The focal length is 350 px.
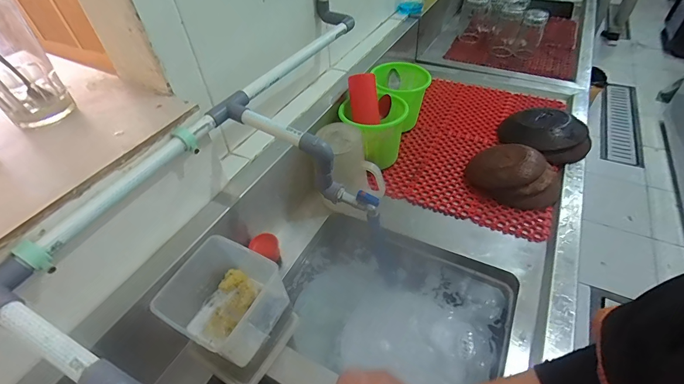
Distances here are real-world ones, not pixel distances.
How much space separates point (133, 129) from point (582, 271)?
1.70m

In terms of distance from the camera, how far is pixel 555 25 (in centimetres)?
133.6

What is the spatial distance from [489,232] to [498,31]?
0.88 meters

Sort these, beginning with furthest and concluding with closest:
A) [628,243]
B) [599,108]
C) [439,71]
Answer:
1. [599,108]
2. [628,243]
3. [439,71]

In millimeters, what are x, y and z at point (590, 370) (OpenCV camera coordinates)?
(271, 195, 376)

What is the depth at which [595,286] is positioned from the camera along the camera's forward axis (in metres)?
1.42

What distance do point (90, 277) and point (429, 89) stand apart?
100.0 cm

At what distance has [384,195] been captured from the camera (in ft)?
2.56

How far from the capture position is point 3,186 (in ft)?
1.33

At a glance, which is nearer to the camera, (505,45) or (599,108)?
(505,45)

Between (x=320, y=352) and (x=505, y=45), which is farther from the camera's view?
(x=505, y=45)

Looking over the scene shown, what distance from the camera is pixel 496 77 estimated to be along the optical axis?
1.07 m

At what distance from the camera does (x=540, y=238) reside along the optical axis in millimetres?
678

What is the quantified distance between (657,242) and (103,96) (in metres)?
2.04

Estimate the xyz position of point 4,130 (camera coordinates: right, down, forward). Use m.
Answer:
(-0.461, -0.084, 0.473)

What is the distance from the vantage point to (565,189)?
73.9 centimetres

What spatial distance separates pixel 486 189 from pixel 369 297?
34.0 centimetres

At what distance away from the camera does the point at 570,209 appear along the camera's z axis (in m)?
0.70

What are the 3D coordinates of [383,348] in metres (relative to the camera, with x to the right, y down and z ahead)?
(0.071, 0.265, 0.588)

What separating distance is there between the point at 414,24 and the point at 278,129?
0.82 m

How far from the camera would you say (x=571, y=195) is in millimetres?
730

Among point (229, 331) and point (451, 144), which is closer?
point (229, 331)

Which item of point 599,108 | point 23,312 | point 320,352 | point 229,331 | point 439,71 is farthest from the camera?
point 599,108
